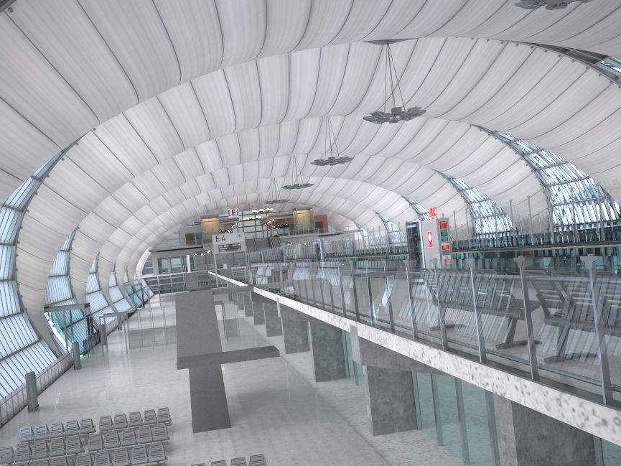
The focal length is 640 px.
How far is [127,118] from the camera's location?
1567 inches

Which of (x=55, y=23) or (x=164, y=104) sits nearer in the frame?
(x=55, y=23)

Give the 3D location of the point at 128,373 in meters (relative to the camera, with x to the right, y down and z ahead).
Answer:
(-11.11, 8.61, 38.75)

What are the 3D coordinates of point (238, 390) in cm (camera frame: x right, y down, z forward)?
(-345, 758, 3044)

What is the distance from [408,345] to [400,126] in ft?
185

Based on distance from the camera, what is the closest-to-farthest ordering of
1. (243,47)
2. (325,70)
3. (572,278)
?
(572,278), (243,47), (325,70)

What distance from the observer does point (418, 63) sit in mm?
43673

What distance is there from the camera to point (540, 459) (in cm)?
1171

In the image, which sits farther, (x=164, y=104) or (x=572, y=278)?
(x=164, y=104)

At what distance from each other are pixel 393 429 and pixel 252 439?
4.91 meters

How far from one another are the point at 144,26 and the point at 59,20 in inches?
124

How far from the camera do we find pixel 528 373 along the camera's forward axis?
5.49m

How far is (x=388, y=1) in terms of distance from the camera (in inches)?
1111

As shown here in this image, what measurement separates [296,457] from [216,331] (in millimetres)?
7247

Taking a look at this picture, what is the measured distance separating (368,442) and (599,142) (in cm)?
3853

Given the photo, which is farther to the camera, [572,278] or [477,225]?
[477,225]

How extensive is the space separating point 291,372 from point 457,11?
786 inches

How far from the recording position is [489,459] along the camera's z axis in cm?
1642

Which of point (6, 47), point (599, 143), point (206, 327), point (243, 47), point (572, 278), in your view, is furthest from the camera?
point (599, 143)

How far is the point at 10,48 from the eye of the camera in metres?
21.8

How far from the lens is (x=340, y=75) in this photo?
1710 inches

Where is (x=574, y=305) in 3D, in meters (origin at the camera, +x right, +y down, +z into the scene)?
(1.96, 0.54, 4.73)

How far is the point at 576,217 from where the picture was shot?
1500 centimetres
